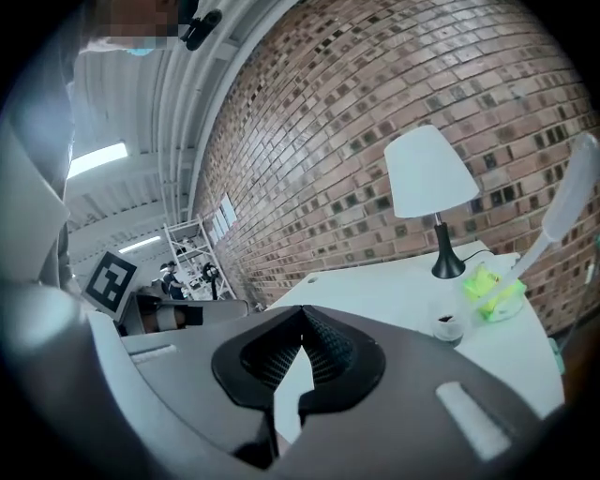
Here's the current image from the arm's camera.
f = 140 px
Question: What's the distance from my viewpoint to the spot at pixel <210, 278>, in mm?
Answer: 1174 millimetres.

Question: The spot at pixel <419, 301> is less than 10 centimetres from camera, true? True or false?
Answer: False.

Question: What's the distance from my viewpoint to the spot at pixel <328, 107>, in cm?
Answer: 46.4 centimetres.

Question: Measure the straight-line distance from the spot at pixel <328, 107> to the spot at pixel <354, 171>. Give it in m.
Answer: 0.303 metres.

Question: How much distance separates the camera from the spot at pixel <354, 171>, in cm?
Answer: 50.2 centimetres.

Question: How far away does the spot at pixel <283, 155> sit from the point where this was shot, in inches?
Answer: 27.1 inches.

